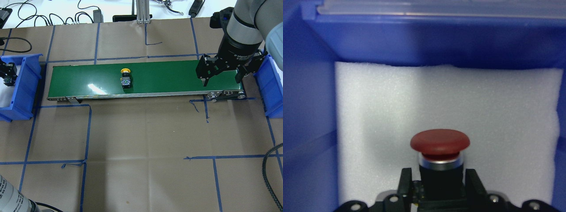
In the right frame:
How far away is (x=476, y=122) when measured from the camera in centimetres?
15.9

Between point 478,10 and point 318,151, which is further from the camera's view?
point 318,151

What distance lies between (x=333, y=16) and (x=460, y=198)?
0.429 ft

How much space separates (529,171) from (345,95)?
15.6 cm

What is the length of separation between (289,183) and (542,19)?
167 millimetres

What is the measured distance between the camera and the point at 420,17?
0.377 ft

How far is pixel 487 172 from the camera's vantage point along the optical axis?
0.537ft

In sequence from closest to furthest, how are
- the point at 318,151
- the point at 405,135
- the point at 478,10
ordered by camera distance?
the point at 478,10 < the point at 318,151 < the point at 405,135

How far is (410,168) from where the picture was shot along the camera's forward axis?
6.10 inches

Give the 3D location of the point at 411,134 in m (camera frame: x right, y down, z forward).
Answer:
(-0.011, 0.022, 0.160)

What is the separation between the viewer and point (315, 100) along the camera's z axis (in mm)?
132

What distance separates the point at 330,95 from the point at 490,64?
121mm

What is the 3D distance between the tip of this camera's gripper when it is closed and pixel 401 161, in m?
0.04

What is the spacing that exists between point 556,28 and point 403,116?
4.48 inches

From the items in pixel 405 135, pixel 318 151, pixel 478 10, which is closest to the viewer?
pixel 478 10

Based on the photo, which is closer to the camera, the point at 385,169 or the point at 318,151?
the point at 318,151

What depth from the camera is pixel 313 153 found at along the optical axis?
0.13 meters

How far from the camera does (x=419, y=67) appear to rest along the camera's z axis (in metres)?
0.15

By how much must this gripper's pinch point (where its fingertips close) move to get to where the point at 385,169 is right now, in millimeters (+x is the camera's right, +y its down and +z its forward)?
(-45, -7, 4)

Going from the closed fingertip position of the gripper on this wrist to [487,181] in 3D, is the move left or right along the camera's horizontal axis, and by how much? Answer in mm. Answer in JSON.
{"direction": "right", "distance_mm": 38}

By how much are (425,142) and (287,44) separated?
0.300ft

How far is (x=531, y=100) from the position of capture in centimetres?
15.5

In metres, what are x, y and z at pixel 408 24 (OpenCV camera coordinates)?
(-0.010, -0.047, 0.118)

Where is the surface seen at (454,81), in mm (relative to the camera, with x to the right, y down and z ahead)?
(22, -20, 155)

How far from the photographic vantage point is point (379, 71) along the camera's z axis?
0.505ft

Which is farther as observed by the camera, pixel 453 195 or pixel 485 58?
pixel 485 58
